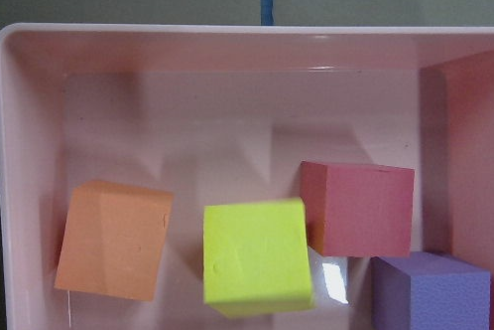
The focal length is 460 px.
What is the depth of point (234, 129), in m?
0.355
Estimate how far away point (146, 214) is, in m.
0.286
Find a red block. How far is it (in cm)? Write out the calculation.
Location: (357, 203)
Edge pixels: (354, 256), (357, 164)
Size in the image = sqrt((357 - 354)**2 + (256 - 164)**2) = 92 px
Physical size ~ 6.1 cm
Depth = focal length * physical size / size in the image = 460 * 6.1 / 92 = 30.5 cm
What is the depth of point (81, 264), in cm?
28.1
